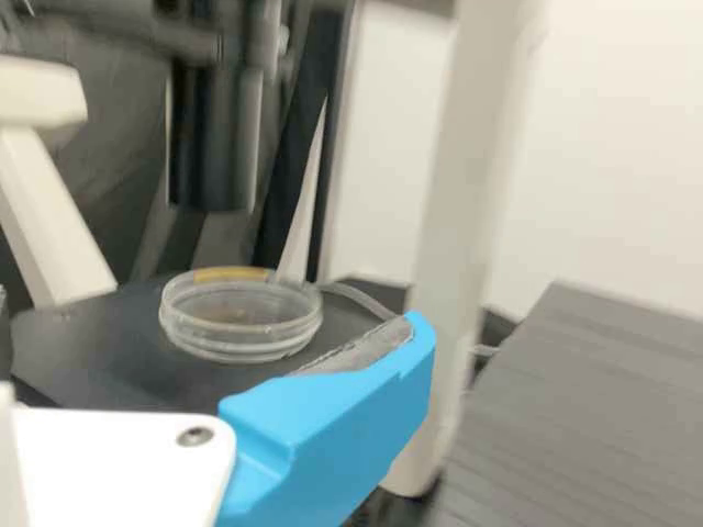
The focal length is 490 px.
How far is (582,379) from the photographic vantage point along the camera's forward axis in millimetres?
365

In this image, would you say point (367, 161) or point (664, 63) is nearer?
point (664, 63)

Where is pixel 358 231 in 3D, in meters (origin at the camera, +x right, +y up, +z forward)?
(0.016, 0.071, 1.097)

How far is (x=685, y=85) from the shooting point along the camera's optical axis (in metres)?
0.770

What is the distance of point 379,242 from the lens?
1076 millimetres

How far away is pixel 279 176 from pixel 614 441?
0.941 meters

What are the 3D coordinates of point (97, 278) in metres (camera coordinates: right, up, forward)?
(-0.167, -0.010, 0.327)

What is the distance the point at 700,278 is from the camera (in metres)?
0.799

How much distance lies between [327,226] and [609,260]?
1.820ft

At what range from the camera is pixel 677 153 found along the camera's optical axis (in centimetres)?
78.8

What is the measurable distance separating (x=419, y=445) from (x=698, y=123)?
81.4 centimetres

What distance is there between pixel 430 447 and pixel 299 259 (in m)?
0.941

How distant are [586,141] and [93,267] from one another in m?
0.799

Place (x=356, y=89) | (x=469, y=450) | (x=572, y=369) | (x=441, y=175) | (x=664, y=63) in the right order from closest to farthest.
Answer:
(x=441, y=175)
(x=469, y=450)
(x=572, y=369)
(x=664, y=63)
(x=356, y=89)

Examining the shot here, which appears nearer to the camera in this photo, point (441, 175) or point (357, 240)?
point (441, 175)

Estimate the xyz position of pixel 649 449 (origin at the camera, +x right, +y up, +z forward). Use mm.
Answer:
(171, -107, 284)

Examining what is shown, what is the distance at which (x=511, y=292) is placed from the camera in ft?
3.120

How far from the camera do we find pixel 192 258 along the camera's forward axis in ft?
3.327

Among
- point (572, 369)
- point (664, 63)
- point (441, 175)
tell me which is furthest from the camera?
point (664, 63)

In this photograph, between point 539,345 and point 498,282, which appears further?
point 498,282

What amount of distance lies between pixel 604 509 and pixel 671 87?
778mm

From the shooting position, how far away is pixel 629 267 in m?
0.845

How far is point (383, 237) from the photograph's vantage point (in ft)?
3.507
